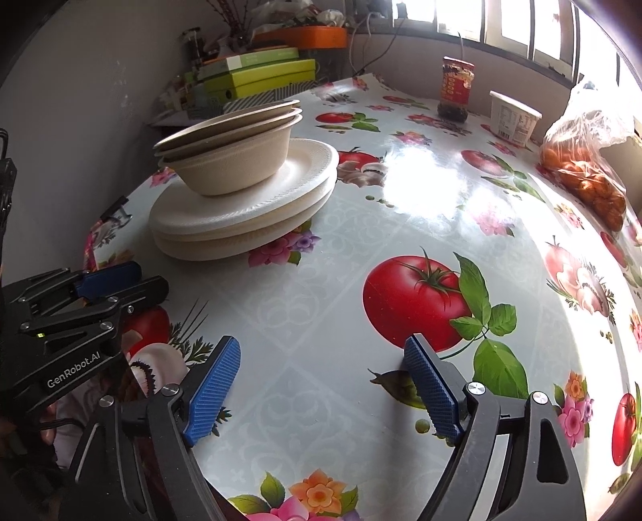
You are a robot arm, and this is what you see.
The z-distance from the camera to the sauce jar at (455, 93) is 328 mm.
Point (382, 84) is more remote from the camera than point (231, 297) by 381 mm.
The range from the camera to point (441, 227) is 175 mm.
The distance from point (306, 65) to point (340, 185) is 573 mm.
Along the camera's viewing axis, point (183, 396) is 68 mm out.
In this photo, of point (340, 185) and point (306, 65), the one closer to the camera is point (340, 185).
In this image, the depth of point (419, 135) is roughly 299 mm.
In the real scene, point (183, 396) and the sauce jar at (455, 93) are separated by 558 mm, point to point.
